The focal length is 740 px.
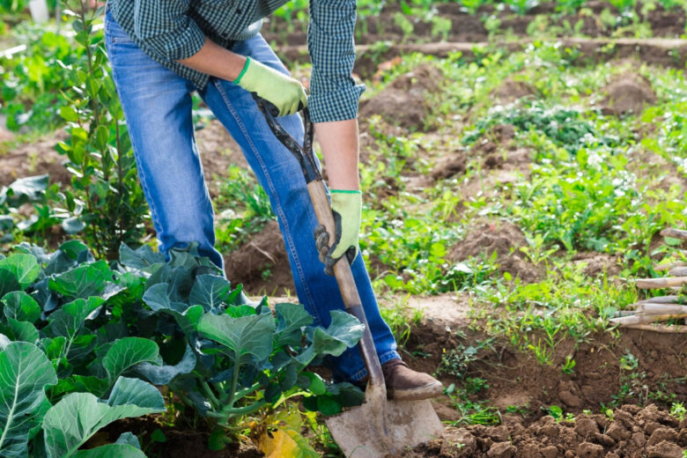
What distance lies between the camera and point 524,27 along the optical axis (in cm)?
674

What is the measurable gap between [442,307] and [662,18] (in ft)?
16.0

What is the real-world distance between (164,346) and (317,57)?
918 mm

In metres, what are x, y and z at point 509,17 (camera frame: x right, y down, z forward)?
(1.58, -2.01, 6.98)

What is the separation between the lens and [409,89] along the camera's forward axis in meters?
5.14

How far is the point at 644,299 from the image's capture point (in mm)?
2578

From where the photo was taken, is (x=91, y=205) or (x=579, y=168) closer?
(x=91, y=205)

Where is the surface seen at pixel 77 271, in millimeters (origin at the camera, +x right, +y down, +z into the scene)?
(-724, 116, 1998)

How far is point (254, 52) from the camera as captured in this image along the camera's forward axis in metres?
2.41

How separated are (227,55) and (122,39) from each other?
1.27 feet

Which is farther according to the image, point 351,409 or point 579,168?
point 579,168

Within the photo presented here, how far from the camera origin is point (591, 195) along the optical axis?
3150 millimetres

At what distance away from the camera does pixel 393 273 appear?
3098 millimetres

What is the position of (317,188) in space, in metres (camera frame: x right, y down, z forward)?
(-0.08, -0.12, 2.18)

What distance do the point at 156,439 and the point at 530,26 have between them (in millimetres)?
5230

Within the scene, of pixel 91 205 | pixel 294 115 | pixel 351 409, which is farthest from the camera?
pixel 91 205

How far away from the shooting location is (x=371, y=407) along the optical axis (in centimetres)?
202

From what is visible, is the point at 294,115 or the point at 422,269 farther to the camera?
the point at 422,269

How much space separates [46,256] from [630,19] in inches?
220

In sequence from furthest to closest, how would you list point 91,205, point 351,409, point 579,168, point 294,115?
point 579,168, point 91,205, point 294,115, point 351,409

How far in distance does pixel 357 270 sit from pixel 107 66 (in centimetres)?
253

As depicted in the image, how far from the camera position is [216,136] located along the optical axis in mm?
4660

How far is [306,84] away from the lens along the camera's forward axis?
4621 millimetres
